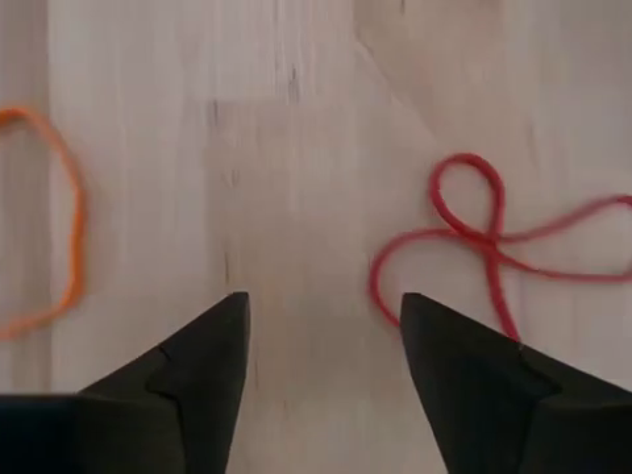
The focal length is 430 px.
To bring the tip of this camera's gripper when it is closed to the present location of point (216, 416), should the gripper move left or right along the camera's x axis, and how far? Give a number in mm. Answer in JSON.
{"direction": "left", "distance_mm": 21}

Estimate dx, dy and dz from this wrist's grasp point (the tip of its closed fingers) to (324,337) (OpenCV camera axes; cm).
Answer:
(-0.1, 1.0, 1.6)

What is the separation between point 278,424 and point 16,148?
112mm

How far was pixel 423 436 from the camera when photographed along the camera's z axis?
0.418ft

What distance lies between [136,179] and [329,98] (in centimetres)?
6.3

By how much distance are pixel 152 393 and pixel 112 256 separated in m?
0.074

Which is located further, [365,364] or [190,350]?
[365,364]

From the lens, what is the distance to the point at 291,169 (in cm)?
12.8

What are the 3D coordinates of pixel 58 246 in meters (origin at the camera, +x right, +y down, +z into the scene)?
(-0.075, 0.003, 0.120)

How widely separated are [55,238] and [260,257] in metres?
0.060

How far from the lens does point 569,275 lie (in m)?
0.135

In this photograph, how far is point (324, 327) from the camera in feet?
0.414

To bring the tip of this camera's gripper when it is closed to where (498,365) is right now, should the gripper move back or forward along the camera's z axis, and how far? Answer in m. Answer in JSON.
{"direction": "back", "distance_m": 0.041}

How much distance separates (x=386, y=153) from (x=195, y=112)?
0.194 ft

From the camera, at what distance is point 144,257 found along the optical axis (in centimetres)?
12.2

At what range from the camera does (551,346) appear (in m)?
0.133

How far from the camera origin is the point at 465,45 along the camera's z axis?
0.137 metres

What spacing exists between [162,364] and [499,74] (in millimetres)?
129

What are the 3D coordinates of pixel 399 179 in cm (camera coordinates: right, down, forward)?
(2.5, -1.7, 13.2)

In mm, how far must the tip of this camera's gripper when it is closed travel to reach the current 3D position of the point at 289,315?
19

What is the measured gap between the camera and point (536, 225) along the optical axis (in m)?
0.135

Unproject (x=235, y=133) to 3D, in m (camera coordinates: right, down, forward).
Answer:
(-0.025, -0.031, 0.127)

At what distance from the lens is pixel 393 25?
5.30 inches

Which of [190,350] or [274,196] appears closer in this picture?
[190,350]
